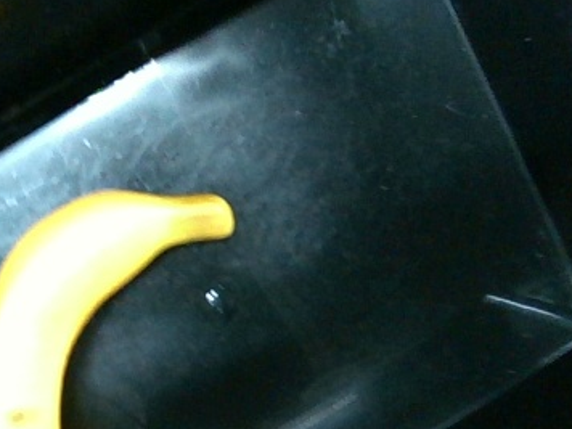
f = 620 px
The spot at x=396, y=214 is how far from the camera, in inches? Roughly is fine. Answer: 11 inches
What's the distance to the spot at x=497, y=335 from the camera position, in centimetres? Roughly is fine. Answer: 30 centimetres
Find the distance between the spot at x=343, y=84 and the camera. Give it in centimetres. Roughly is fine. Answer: 27 centimetres
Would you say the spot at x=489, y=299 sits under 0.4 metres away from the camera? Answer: Yes
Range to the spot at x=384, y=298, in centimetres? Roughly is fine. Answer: 28 centimetres
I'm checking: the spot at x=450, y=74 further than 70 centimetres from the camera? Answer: No
